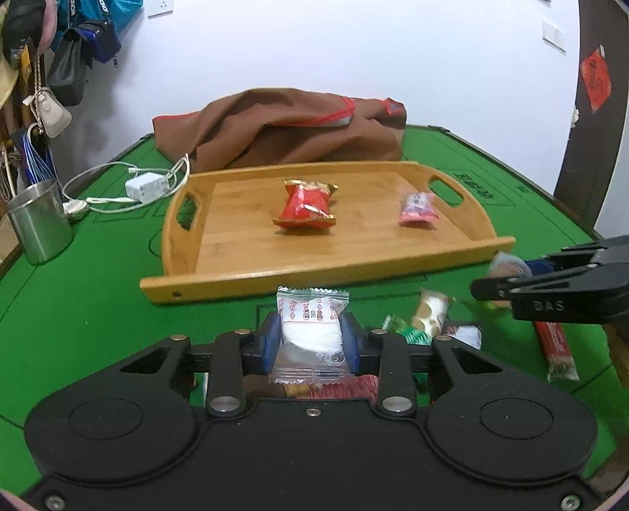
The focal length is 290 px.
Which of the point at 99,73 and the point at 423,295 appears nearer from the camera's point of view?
the point at 423,295

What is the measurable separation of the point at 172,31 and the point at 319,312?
0.95 meters

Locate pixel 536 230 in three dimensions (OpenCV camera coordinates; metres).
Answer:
(0.345, -0.027, 0.357)

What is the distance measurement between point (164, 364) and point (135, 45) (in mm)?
1022

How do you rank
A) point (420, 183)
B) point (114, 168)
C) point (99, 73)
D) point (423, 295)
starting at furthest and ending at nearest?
1. point (99, 73)
2. point (114, 168)
3. point (420, 183)
4. point (423, 295)

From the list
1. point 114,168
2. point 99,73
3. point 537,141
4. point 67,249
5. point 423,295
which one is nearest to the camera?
point 423,295

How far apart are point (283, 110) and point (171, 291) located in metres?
0.33

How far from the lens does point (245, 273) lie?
231 millimetres

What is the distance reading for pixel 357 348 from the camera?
0.10m

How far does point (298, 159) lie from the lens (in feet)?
1.47

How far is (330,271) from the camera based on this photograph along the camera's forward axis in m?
0.24

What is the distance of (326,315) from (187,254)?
171mm

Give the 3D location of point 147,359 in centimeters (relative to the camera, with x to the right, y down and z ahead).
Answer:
(-5.3, 3.6, 7.8)

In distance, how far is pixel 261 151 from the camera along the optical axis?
43.3 cm

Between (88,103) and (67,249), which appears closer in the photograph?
(67,249)

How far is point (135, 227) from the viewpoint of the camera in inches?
13.61

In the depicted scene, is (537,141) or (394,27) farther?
(537,141)

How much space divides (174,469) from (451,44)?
3.674 ft

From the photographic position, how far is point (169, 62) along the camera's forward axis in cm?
69.7

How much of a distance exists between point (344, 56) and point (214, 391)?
3.074 feet

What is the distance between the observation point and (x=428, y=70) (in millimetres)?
790

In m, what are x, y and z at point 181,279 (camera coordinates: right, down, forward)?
(-0.108, 0.026, 0.222)

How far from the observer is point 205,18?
2.083 feet
